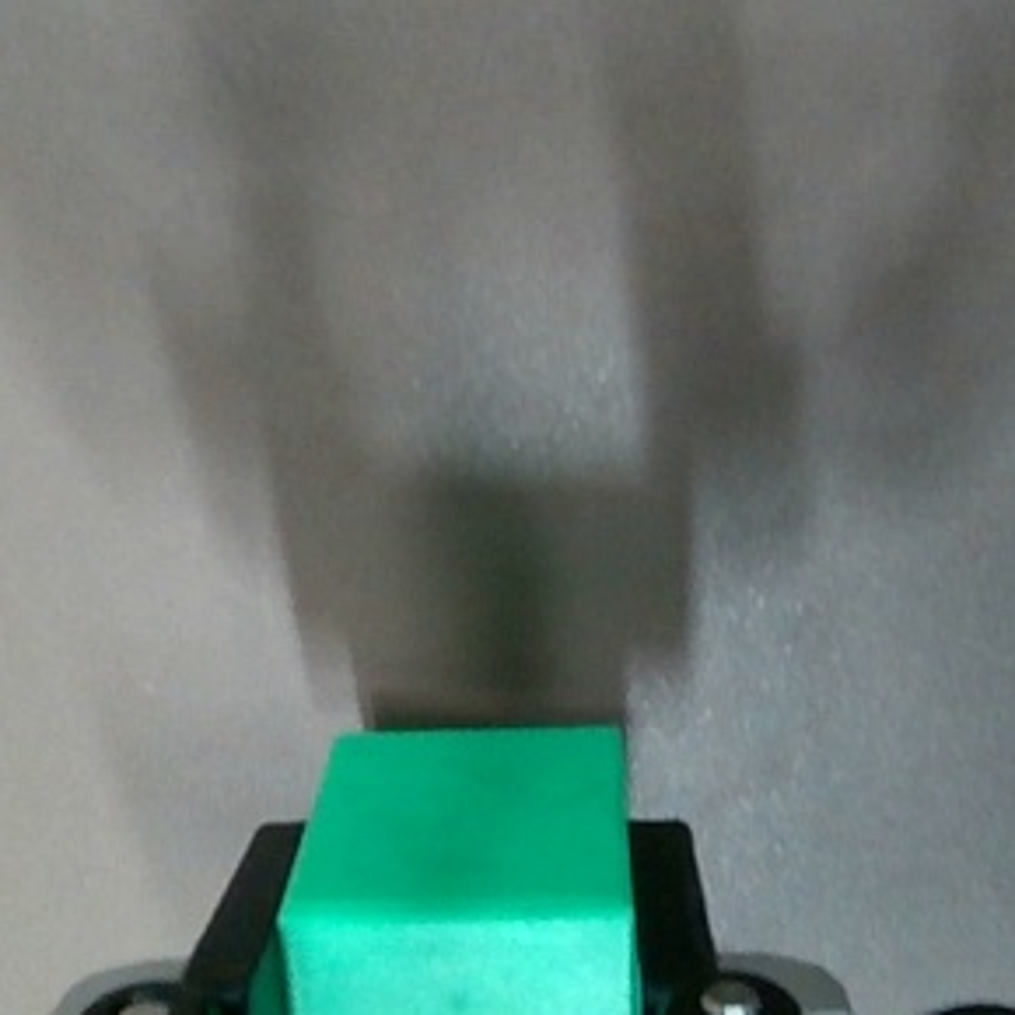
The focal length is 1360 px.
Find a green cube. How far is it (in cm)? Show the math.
Location: (470, 1009)
Edge pixels: (280, 970), (636, 955)
Size in the image = √((636 - 280)² + (970 - 955)²) = 356 px
Physical size ≈ 3.3 cm
Distance = focal length · physical size / size in the image = 1360 · 3.3 / 356 = 12.6 cm
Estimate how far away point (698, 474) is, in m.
0.161
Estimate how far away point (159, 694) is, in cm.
17.6
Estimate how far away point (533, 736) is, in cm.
15.3
